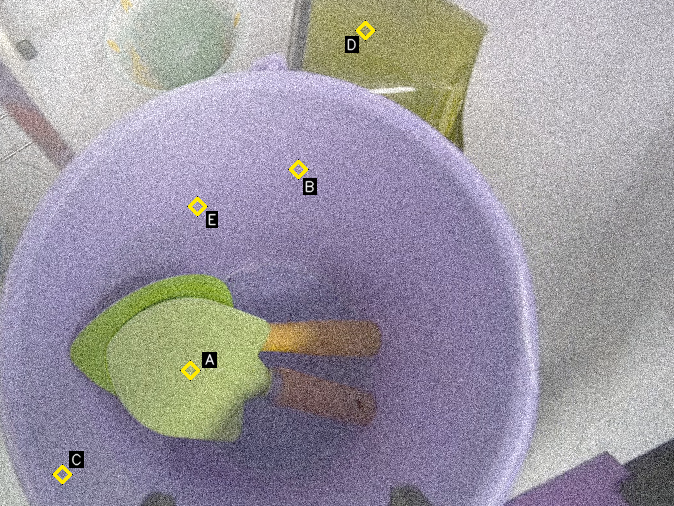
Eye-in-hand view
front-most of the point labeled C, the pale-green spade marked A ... point labeled C
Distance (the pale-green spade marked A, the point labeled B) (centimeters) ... 12
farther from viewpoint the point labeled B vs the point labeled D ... point labeled D
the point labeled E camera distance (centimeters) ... 25
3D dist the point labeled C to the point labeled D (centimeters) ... 30
